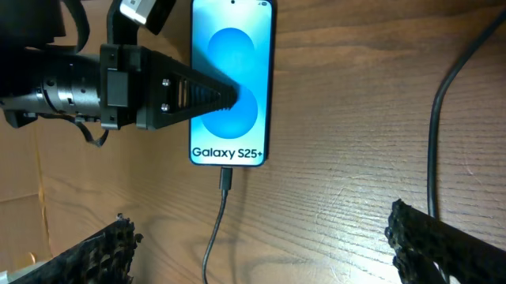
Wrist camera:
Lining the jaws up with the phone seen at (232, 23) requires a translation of two centimetres to the left and seven centimetres up.
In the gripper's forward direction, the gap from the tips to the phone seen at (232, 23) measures twenty centimetres.
